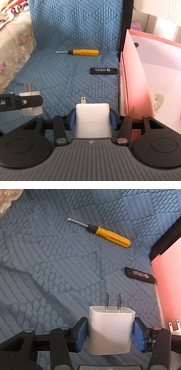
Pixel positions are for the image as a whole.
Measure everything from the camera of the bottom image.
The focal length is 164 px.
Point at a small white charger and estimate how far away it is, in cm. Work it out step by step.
Pixel: (111, 331)
Opposite edges: (88, 323), (133, 325)
Size in the image = √((133 - 88)² + (325 - 323)²) = 45 px
Actual size ≈ 3.8 cm
Distance from the camera = focal length · actual size / size in the image = 164 · 3.8 / 45 = 13.8 cm
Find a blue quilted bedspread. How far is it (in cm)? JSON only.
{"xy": [46, 268], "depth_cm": 24.5}
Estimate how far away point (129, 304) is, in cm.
30.8
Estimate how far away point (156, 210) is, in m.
0.366
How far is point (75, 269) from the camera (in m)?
0.281
